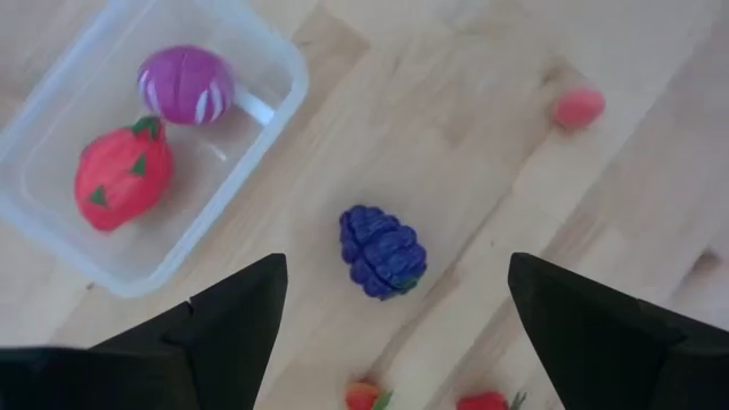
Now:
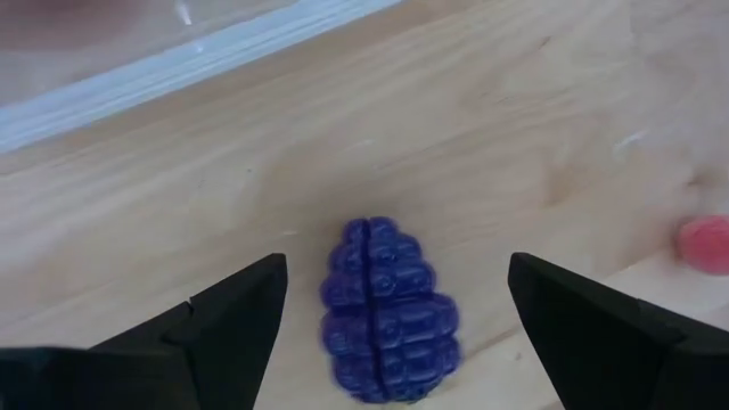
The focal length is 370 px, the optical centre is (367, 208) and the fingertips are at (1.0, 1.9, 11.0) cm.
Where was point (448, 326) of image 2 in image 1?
[409, 240]
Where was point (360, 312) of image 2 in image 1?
[358, 254]
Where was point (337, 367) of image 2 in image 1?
[365, 288]
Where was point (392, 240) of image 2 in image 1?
[363, 214]
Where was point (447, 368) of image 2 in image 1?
[416, 260]
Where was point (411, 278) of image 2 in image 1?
[378, 226]
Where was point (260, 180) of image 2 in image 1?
[289, 220]
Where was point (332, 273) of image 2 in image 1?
[342, 245]
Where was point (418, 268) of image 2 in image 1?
[379, 220]
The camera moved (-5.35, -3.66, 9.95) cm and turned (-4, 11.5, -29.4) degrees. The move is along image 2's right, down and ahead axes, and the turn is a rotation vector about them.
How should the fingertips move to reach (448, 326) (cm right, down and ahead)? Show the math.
Match in image 1: (409, 240)
Lens distortion: small
Corrected for the turn = (409, 240) rotated by (4, -11.5, 29.4) degrees = (323, 213)
Shift in x = 323 - 448 = -125 px
Pixels from centre = 323 - 367 = -44 px
Depth = (focal length × move right - pixels from centre × move ahead) / shift = (370 × (-5.35) - (-44) × 9.95) / (-125) = (-1979.5 - (-437.8)) / (-125) = -1541.7 / (-125) = 12.3 cm
Right of the camera = (x - centre x) × depth / focal length = (448 - 367) × 12.3 / 370 = 2.7 cm
Down from the camera = (y - centre y) × depth / focal length = (326 - 208) × 12.3 / 370 = 3.9 cm
From the fingertips = (right, down, depth) - fingertips = (2.7, 3.9, 12.3) - (1.0, 1.9, 11.0) = (1.7, 2.0, 1.3) cm
Would the fingertips close on that exact spot? no
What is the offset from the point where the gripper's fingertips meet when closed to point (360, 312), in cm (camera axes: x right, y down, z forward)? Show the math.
Match in image 1: (358, 254)
Lens distortion: small
Corrected for the turn = (358, 254) rotated by (4, -11.5, 29.4) degrees = (270, 200)
Shift in y = 200 - 312 = -112 px
Pixels from centre = 200 - 208 = -8 px
Depth = (focal length × move down - pixels from centre × move ahead) / shift = (370 × (-3.66) - (-8) × 9.95) / (-112) = (-1354.2 - (-79.6)) / (-112) = -1274.6 / (-112) = 11.4 cm
Right of the camera = (x - centre x) × depth / focal length = (360 - 367) × 11.4 / 370 = -0.2 cm
Down from the camera = (y - centre y) × depth / focal length = (312 - 208) × 11.4 / 370 = 3.2 cm
From the fingertips = (right, down, depth) - fingertips = (-0.2, 3.2, 11.4) - (1.0, 1.9, 11.0) = (-1.2, 1.3, 0.4) cm
Would the fingertips close on that exact spot? maybe
